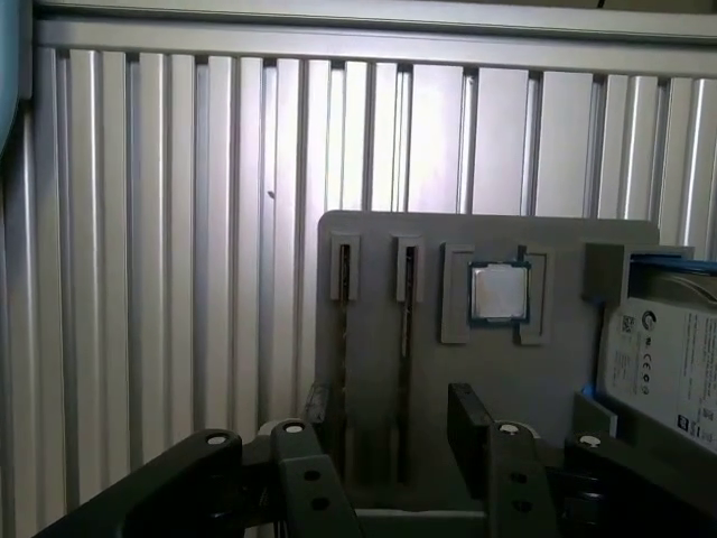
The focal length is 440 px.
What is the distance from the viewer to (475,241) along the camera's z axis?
26.0cm

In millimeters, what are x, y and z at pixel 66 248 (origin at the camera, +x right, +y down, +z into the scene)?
(-175, -16, 262)

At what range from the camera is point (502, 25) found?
0.256m

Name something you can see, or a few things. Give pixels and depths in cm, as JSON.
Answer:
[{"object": "silver hard drive", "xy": [667, 363], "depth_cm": 21.1}, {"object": "ram", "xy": [406, 325], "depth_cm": 25.5}, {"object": "processor chip", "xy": [497, 290], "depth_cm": 25.3}, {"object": "grey parts tray", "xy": [370, 231], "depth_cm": 25.8}]

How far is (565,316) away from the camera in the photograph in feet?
0.875

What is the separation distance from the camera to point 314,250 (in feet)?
0.874

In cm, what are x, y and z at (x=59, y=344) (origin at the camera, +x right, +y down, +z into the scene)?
(-18.3, 4.3, 26.7)

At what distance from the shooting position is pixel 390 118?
261 mm

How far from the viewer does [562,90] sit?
262 millimetres

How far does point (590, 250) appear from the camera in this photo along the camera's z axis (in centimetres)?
25.8

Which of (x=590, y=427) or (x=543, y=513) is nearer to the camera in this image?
(x=543, y=513)

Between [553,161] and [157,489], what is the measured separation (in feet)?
0.866

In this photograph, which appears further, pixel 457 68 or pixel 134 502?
pixel 457 68

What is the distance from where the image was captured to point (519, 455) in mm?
96

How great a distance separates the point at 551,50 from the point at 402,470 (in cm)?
26.2

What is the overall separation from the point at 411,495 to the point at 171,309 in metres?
0.186

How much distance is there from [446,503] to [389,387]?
8.3cm

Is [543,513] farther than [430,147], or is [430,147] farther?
[430,147]
